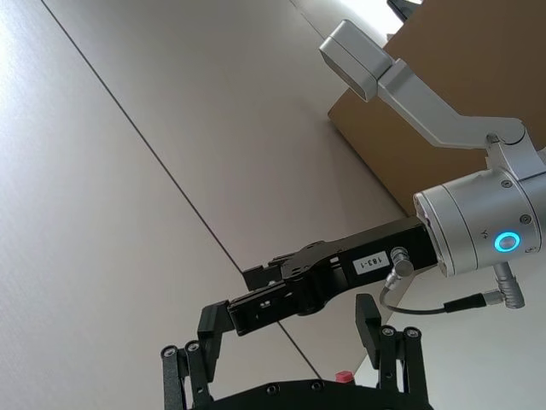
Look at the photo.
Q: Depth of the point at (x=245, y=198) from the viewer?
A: ~701 millimetres
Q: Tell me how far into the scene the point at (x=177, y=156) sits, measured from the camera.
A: ~664 millimetres
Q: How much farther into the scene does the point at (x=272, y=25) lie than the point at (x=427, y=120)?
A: ~869 millimetres
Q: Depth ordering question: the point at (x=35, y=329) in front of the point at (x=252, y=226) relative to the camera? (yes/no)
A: yes
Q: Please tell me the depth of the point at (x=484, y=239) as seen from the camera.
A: ~207 millimetres
